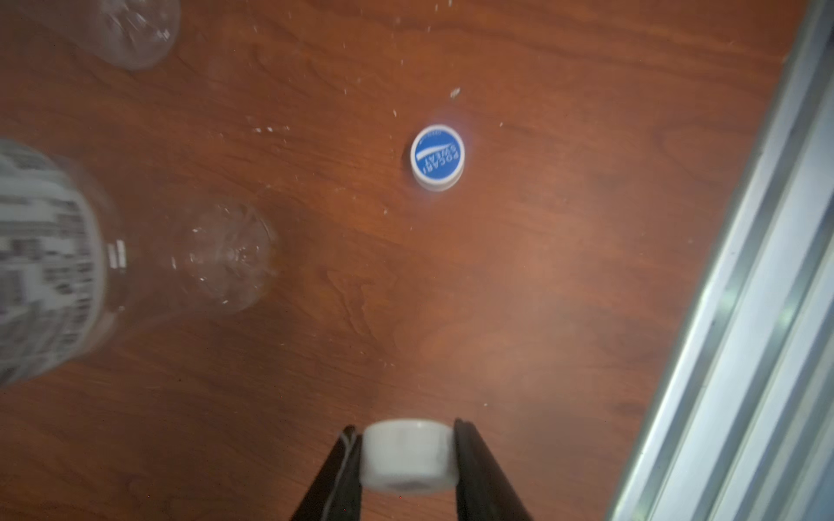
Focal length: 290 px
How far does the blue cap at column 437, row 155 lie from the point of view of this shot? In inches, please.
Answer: ~6.5 inches
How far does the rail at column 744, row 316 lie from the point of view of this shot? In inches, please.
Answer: ~6.5 inches
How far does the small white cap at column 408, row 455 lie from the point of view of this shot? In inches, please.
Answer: ~3.1 inches
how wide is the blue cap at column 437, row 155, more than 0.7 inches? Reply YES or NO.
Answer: YES
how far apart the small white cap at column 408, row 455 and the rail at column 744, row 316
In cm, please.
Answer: ~20.8 centimeters
